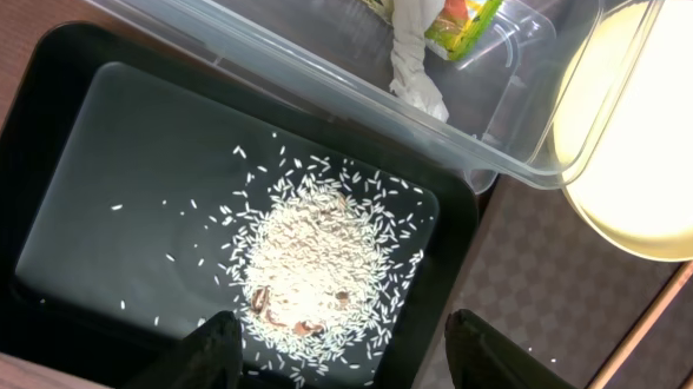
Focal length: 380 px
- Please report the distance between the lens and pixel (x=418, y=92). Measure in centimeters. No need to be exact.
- 25 centimeters, roughly.
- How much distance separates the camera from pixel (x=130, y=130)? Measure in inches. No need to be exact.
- Depth: 10 inches.
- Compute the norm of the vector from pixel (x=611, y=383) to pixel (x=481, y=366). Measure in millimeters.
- Close to 305 millimeters.
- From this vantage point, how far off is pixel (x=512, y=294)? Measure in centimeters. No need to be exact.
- The camera is 28 centimeters from pixel (x=512, y=294).
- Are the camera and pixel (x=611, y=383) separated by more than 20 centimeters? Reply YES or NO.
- YES
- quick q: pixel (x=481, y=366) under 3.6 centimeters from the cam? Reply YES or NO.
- NO
